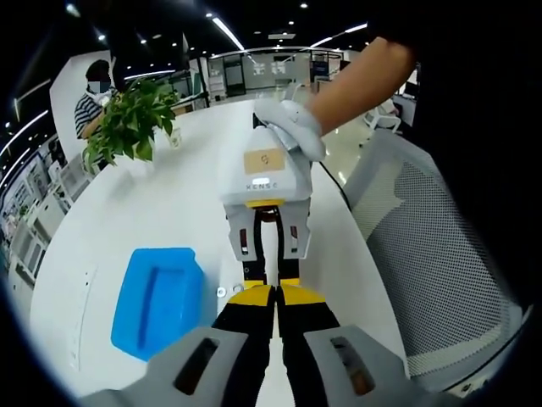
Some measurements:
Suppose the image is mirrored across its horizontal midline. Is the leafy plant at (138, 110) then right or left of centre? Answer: left
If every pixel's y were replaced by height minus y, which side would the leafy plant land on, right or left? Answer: left
